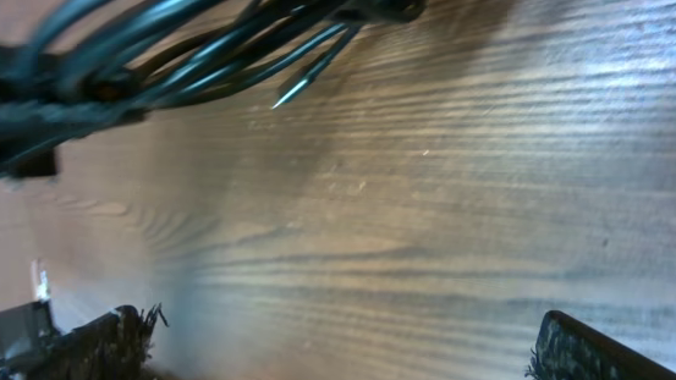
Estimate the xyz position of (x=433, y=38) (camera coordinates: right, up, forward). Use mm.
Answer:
(43, 68, 175)

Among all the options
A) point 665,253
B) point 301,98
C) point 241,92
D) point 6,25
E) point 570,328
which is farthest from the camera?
point 6,25

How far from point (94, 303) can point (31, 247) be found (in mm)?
299

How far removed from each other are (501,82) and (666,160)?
63 mm

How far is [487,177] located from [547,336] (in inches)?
3.56

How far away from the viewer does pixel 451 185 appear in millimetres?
182

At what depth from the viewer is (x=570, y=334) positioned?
0.081 metres

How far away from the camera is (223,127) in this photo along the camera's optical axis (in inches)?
11.56

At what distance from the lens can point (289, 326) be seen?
28.2 cm

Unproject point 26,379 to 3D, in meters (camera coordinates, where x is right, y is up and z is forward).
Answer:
(-0.048, -0.029, 0.062)

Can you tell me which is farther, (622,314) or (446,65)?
(446,65)

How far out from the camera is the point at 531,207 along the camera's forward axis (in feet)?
0.525

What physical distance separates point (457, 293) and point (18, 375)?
167 mm

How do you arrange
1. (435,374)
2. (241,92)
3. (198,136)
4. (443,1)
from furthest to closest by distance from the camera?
(198,136), (241,92), (435,374), (443,1)

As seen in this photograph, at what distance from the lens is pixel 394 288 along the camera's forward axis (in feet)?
0.703

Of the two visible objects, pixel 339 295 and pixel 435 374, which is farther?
pixel 339 295

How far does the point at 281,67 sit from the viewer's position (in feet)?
0.775

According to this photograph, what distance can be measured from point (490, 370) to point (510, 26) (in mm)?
153

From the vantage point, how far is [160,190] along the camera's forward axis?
380mm

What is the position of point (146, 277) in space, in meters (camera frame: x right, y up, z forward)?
(-0.210, -0.096, 0.439)

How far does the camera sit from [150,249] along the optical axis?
41.9 centimetres

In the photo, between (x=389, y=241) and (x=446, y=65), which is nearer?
(x=446, y=65)

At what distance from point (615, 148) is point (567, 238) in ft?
0.125
